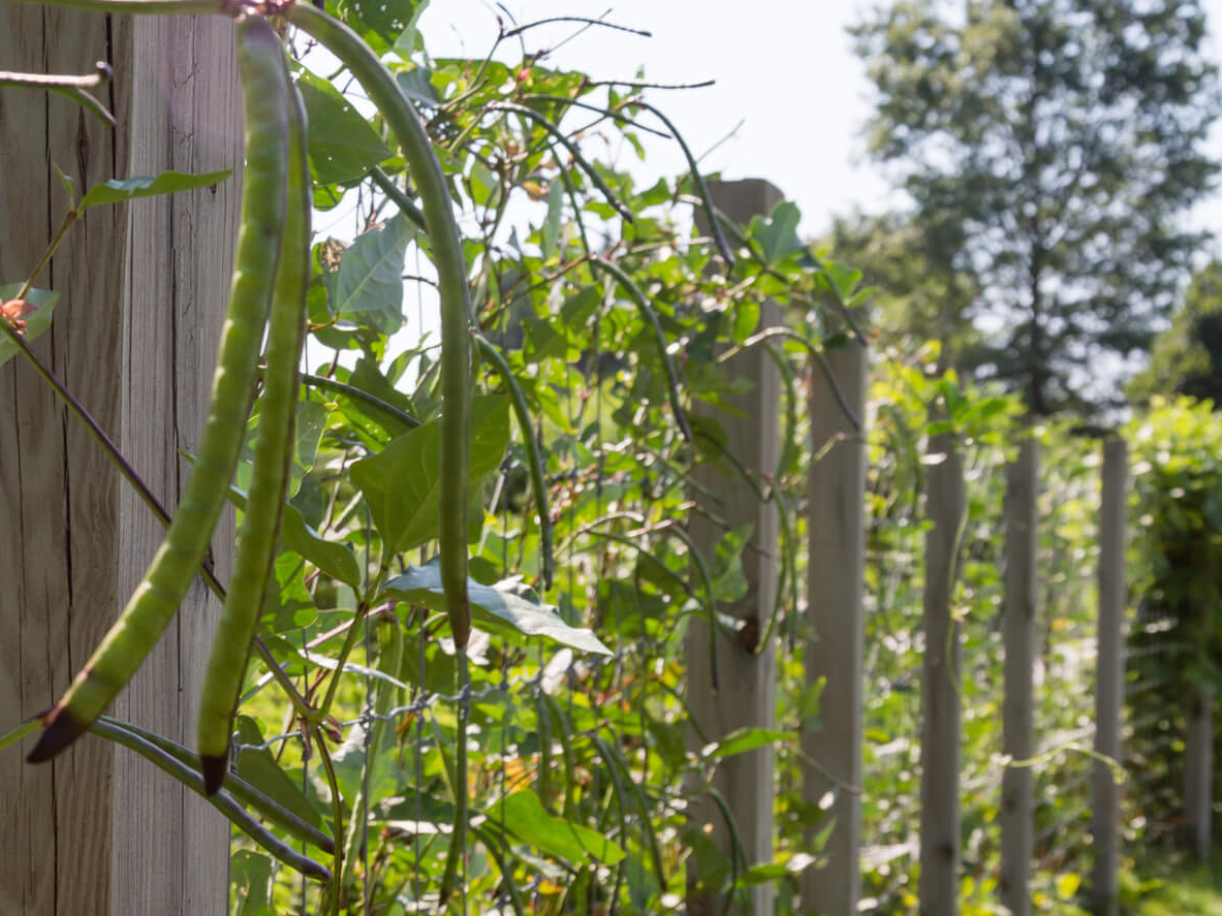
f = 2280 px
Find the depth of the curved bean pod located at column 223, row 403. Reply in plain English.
0.547 m from the camera.
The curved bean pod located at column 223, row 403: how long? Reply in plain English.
around 0.182 m
